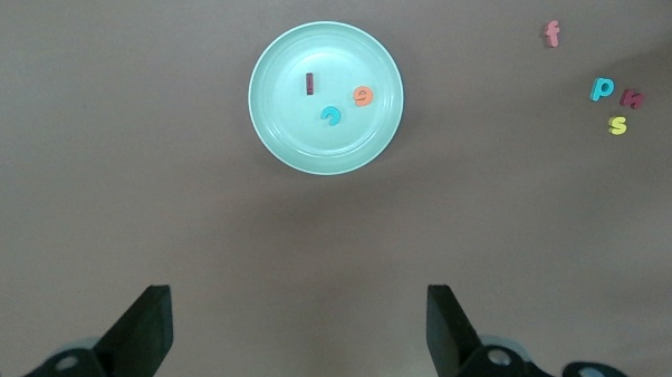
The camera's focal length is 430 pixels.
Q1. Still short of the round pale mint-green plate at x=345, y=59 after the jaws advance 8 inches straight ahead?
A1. yes

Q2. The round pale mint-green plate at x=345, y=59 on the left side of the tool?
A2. no

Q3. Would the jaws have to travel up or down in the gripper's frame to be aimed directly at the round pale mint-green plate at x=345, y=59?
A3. up

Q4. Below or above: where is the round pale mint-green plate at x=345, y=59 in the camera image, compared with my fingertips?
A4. above

